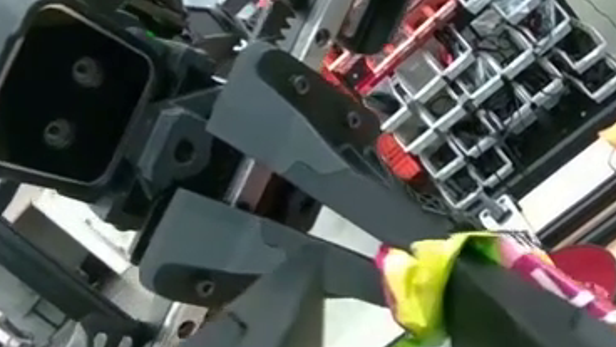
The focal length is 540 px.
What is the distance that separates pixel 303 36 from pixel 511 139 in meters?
2.149

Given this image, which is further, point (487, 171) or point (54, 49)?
point (487, 171)

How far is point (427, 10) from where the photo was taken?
6.736 ft

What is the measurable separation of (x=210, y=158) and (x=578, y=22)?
7.320ft

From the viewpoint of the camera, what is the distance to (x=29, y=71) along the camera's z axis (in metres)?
0.142

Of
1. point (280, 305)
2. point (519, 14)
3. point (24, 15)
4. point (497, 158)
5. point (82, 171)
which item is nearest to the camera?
point (280, 305)

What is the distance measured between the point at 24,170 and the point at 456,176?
2210 millimetres

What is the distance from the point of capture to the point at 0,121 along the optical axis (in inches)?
5.56

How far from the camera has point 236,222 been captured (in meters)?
0.145

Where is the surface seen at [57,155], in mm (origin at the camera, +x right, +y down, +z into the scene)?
(-71, -5, 156)

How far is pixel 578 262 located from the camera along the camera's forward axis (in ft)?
1.710

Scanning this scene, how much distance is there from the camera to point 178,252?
147mm

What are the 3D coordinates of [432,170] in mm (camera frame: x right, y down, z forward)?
(524, -14, 2255)

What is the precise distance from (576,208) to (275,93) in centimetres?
59.6

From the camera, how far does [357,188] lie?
12.9 centimetres

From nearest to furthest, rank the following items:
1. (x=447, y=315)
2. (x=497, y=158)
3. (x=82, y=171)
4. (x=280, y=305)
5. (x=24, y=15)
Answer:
1. (x=280, y=305)
2. (x=447, y=315)
3. (x=24, y=15)
4. (x=82, y=171)
5. (x=497, y=158)

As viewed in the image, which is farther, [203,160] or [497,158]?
[497,158]

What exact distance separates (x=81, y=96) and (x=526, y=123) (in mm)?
2177

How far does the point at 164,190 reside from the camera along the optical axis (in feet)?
0.535

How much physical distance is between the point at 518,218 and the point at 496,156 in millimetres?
1571

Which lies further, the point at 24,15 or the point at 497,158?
the point at 497,158

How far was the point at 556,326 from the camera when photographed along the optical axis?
6.8 centimetres

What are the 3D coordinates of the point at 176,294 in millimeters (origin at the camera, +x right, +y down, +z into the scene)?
(-36, 33, 151)
